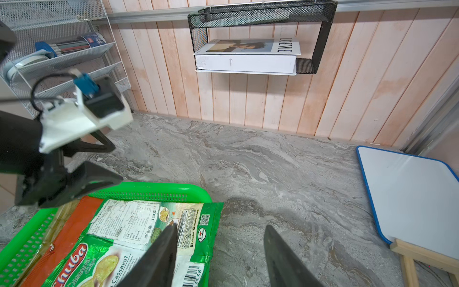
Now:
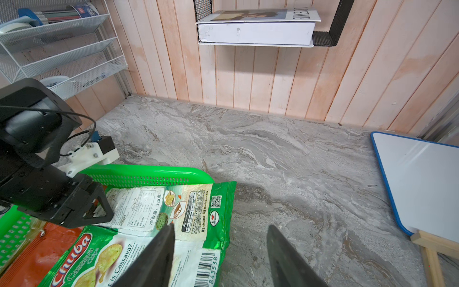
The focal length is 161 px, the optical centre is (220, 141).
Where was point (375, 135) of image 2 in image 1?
[360, 149]
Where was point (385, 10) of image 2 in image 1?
[360, 40]
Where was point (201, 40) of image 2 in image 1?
[198, 68]
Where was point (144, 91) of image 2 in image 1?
[146, 108]
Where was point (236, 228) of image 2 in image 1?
[231, 239]
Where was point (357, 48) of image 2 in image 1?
[339, 72]
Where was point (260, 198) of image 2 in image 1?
[253, 211]
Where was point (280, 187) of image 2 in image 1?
[272, 200]
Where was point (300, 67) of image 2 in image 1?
[289, 88]
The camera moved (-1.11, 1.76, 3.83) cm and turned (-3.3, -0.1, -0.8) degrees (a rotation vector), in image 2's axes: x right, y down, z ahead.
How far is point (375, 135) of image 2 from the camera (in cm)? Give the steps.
Same point in image 1: (360, 149)
Lens distortion: small
Without the rotation = (360, 149) rotated by (3.3, 0.1, 0.8) degrees = (360, 142)
Shift in x = 360 - 375 = -15 px
Pixels from centre = 360 - 220 = 140 px
Depth = (focal length * move right - pixels from centre * move ahead) / shift = (161 * (-1.11) - 140 * 3.83) / (-15) = (-178.71 - 536.2) / (-15) = -714.91 / (-15) = 47.7 cm
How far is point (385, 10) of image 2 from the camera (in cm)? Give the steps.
Same point in image 1: (360, 40)
Lens distortion: small, but non-square pixels can throw off triangulation
Depth: about 40.0 cm
